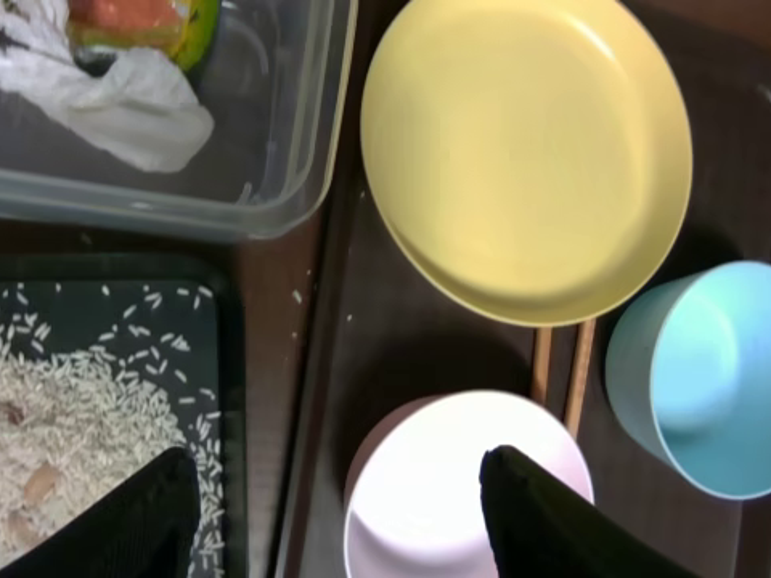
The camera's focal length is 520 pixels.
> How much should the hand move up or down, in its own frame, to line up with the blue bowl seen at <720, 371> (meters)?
down by 0.107 meters
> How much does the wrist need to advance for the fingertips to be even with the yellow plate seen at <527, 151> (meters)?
around 0.215 meters
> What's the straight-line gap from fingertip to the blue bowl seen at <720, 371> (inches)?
around 12.4 inches
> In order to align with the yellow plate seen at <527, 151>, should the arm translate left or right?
right
